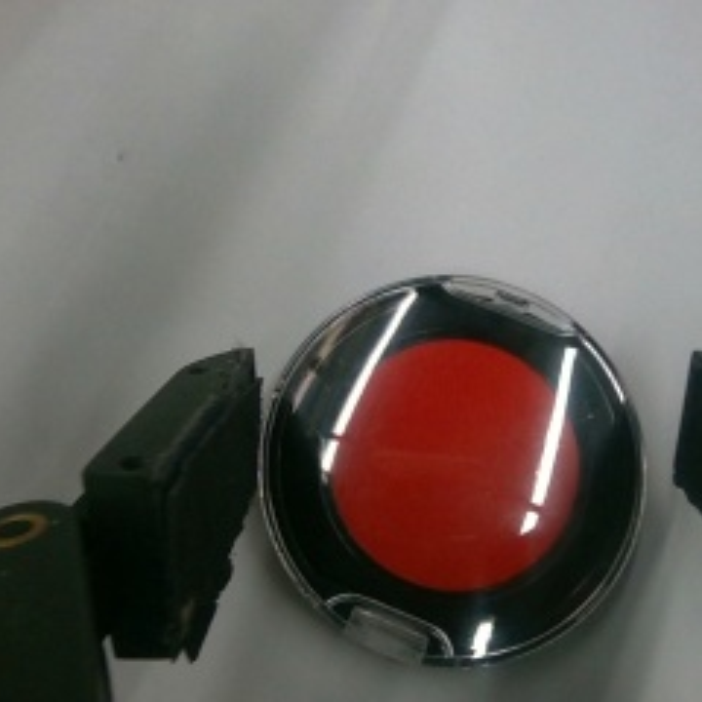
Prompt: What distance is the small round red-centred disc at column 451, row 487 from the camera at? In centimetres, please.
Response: roughly 9.0 centimetres

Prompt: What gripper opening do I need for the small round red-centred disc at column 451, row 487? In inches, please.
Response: roughly 1.4 inches

